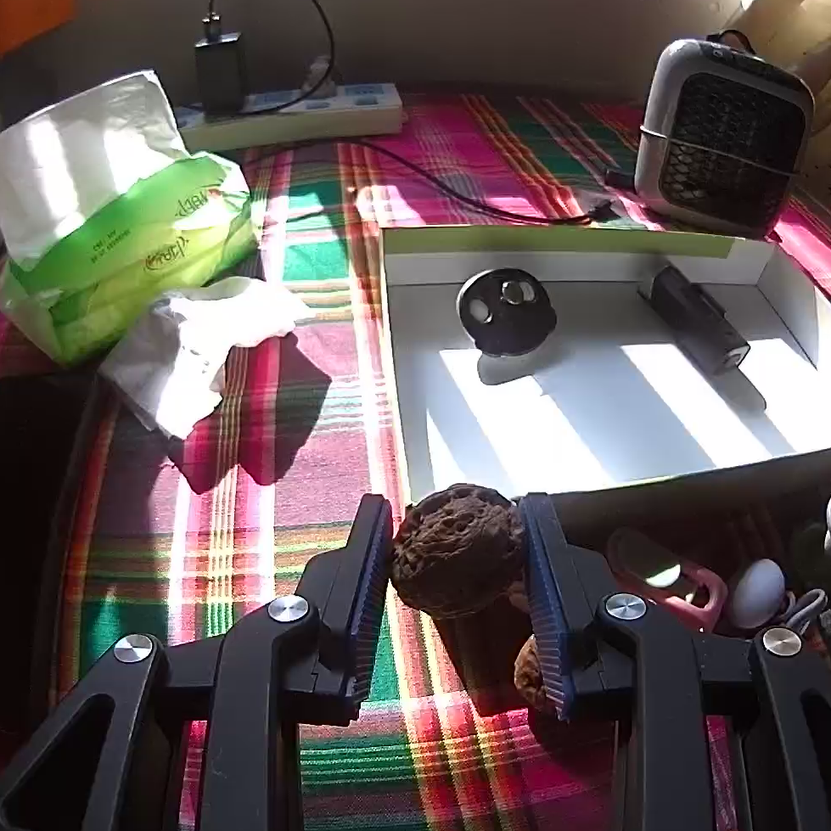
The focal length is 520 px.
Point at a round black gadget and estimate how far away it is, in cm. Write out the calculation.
Location: (507, 311)
Edge pixels: (487, 271), (525, 355)
Span in pixels = √((525 - 487)² + (355 - 271)²) = 92 px
Real span ≈ 4.2 cm
Distance from the camera = focal length × real span / span in pixels = 520 × 4.2 / 92 = 23.7 cm
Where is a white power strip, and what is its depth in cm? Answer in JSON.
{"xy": [301, 116], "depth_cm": 37.3}
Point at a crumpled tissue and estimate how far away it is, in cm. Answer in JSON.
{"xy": [191, 354], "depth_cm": 20.1}
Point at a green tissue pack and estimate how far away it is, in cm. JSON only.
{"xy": [115, 231], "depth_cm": 22.3}
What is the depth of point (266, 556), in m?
0.16
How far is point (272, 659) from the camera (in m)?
0.07
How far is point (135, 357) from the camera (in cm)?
20.4
